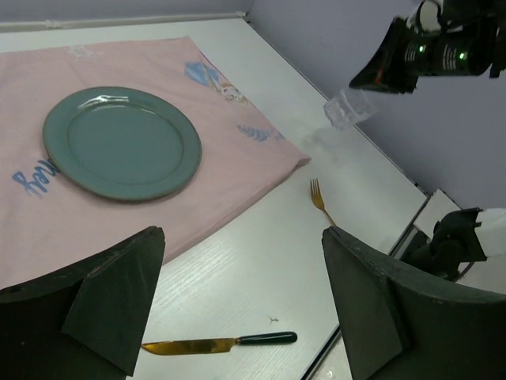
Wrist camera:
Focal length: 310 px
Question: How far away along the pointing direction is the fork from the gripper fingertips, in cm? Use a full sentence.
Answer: In the gripper's forward direction, the gap from the tips to the fork measures 27.8 cm.

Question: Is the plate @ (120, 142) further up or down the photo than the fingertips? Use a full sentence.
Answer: In the photo, the plate @ (120, 142) appears further up.

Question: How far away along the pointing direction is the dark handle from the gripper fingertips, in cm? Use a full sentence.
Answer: In the gripper's forward direction, the gap from the tips to the dark handle measures 2.9 cm.

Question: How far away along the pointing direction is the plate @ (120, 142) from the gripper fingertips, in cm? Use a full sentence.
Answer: In the gripper's forward direction, the gap from the tips to the plate measures 27.2 cm.

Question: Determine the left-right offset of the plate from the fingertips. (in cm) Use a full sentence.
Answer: The off-center distance of the plate from the gripper centerline is 19.6 cm left.

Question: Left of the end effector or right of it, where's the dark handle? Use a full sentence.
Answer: To center on the dark handle, the arm must translate right.

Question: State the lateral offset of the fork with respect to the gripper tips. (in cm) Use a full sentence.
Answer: Centering the tool tip on the fork calls for a sideways translation of 12.3 cm right.

